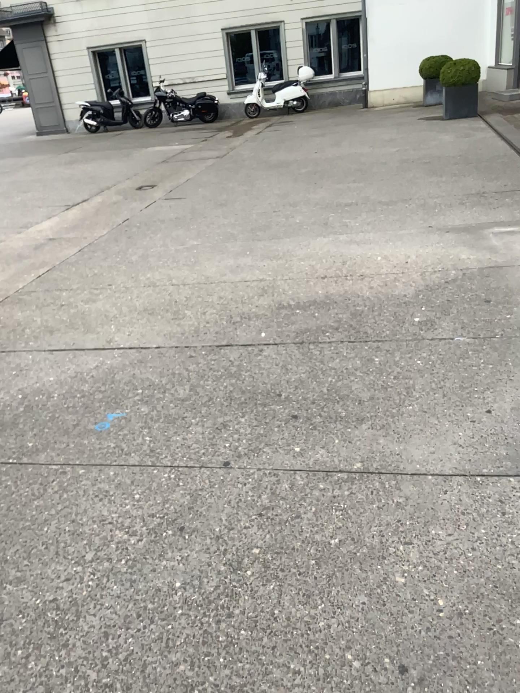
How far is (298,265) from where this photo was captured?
4.71 m

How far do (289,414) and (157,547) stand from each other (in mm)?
912

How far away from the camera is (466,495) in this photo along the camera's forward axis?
2.08 m

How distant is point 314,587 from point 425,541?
1.34 ft

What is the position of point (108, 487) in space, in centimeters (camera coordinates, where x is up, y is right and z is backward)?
(-61, -62, -241)

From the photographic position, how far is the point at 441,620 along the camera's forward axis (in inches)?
65.4

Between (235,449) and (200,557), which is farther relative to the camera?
(235,449)

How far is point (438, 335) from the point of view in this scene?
10.6ft

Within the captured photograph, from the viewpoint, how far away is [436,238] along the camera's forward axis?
4922 millimetres

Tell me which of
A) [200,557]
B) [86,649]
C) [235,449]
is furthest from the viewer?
[235,449]

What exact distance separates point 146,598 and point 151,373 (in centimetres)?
157

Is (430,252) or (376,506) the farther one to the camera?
(430,252)

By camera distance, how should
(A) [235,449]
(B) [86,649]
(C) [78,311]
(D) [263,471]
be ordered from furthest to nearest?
1. (C) [78,311]
2. (A) [235,449]
3. (D) [263,471]
4. (B) [86,649]

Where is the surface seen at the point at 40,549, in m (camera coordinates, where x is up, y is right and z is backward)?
(-0.78, -0.80, -2.14)

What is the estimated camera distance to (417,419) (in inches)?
101

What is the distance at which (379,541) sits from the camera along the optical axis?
1.95 meters

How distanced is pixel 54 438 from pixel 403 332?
1961 millimetres

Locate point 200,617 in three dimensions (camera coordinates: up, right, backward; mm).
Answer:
(-850, -178, -1774)

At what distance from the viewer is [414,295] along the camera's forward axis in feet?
12.6

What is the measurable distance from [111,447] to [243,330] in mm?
1260

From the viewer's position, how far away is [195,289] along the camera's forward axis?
4465 millimetres

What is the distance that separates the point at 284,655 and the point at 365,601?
0.97 feet

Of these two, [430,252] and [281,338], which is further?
[430,252]
